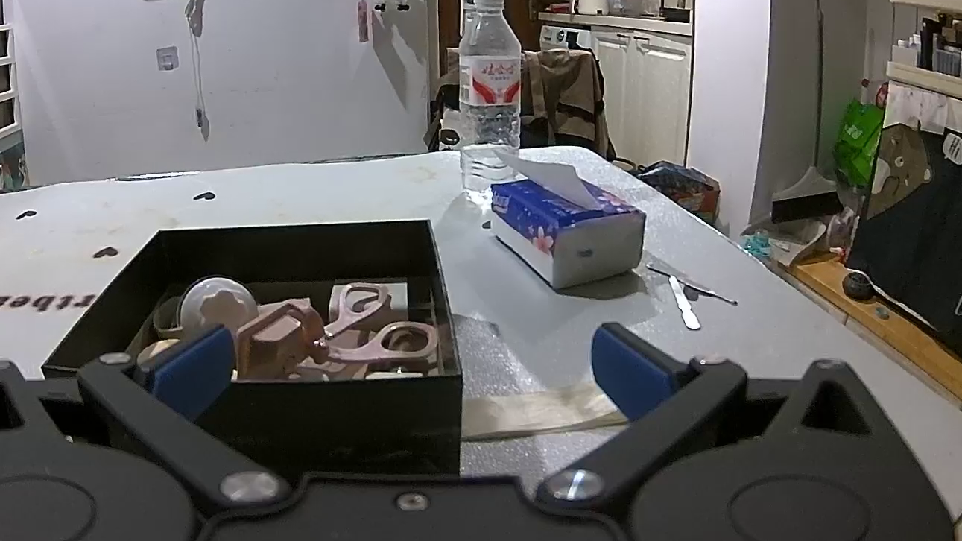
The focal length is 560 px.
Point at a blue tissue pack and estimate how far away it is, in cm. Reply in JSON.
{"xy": [568, 243], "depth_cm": 39.1}
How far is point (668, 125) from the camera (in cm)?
200.5
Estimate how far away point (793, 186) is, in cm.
149.8
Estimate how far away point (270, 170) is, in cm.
72.0
